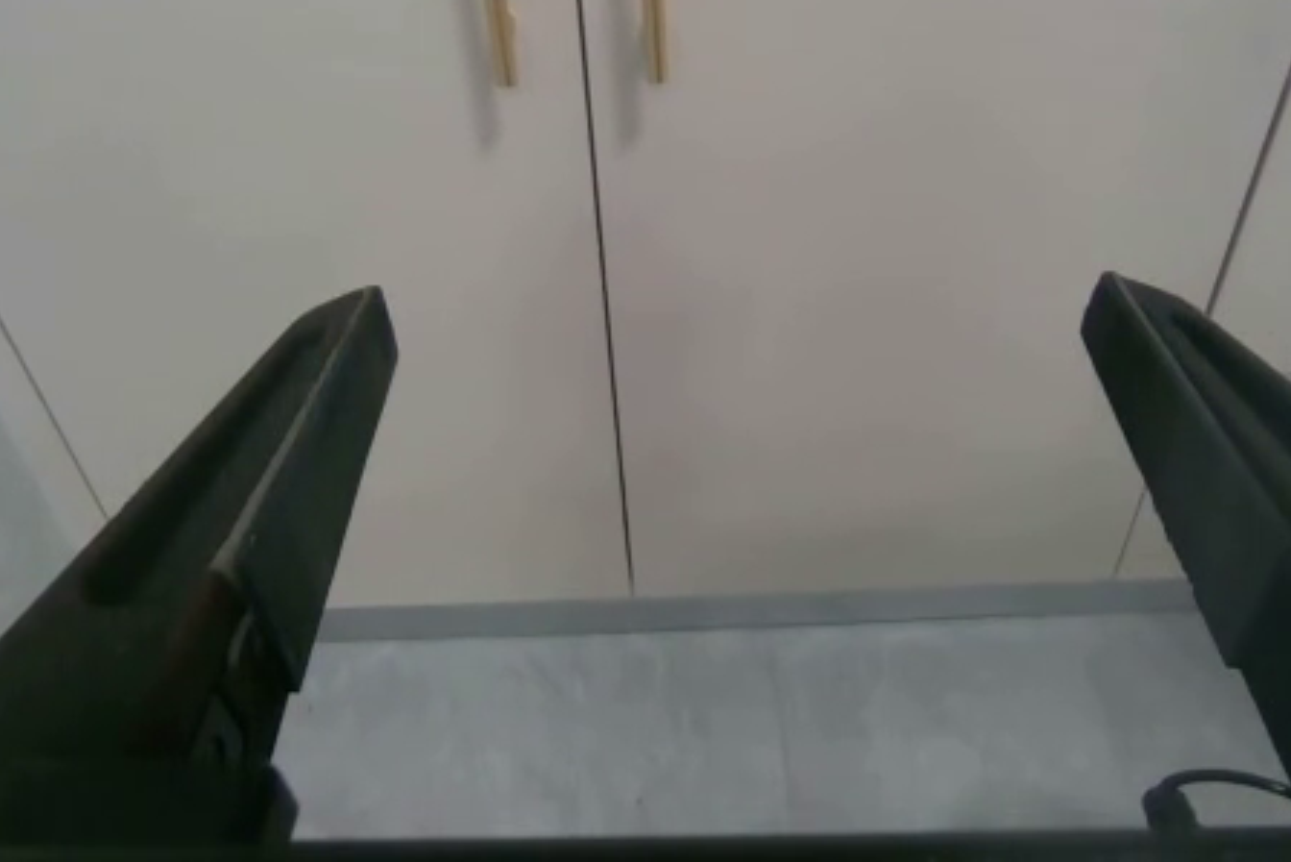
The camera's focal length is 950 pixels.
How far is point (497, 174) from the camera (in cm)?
56.2
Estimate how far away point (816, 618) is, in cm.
87.1
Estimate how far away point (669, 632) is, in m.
0.88
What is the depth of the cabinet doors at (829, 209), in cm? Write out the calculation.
Actual size ≈ 39.0 cm
Opposite edges: (609, 209), (1234, 209)
Size in pixels = 1234 - 609 = 625 px
Distance from the camera = focal length * actual size / size in pixels = 950 * 39.0 / 625 = 59.3 cm
